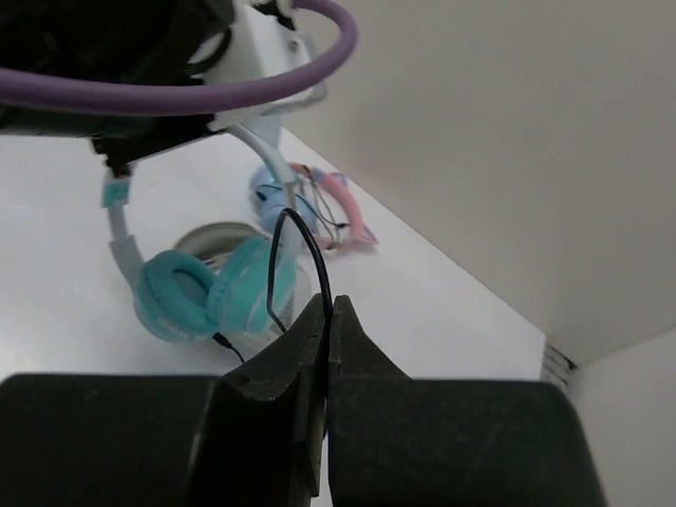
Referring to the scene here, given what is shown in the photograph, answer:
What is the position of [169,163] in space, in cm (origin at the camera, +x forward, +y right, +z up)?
(67.2, -28.9, 14.2)

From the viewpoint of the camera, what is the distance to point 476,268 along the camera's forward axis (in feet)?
2.73

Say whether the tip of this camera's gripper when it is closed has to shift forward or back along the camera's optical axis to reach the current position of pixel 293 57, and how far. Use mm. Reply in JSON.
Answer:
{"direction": "forward", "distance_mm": 85}

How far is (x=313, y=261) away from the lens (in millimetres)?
687

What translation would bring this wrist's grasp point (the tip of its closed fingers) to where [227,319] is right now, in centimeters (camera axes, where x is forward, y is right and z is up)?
(19.2, -9.3, -3.8)

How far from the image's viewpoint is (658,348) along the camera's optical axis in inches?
27.85

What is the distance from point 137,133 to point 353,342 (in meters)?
0.20

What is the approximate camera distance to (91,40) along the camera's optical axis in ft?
0.49

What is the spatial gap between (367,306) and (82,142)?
0.51 meters

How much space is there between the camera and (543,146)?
63.7 cm

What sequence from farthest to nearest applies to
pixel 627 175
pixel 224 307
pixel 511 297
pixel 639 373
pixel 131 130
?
pixel 511 297 → pixel 639 373 → pixel 627 175 → pixel 224 307 → pixel 131 130

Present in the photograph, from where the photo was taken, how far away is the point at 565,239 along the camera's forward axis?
70.6 centimetres

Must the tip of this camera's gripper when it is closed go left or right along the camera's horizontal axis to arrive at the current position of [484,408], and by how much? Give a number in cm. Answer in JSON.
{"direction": "right", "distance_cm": 1.6}

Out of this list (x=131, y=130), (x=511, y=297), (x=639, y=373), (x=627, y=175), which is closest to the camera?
(x=131, y=130)

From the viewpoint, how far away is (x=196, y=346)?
0.53 metres

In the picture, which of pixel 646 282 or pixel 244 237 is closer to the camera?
pixel 244 237

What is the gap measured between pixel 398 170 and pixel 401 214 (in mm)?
98

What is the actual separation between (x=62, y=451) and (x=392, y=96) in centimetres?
73.7

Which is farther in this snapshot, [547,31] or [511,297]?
[511,297]

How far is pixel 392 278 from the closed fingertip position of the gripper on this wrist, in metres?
0.60

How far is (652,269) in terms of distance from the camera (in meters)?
0.67

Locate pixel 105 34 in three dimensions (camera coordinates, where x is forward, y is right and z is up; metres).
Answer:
(0.150, -0.088, 0.079)

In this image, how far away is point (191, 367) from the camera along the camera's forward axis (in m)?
0.51

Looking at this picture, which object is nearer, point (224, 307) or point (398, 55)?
point (224, 307)

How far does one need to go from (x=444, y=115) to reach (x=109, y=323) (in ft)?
1.89

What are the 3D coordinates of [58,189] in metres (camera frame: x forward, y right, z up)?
(0.564, -0.397, 0.084)

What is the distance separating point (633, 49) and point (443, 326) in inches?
19.15
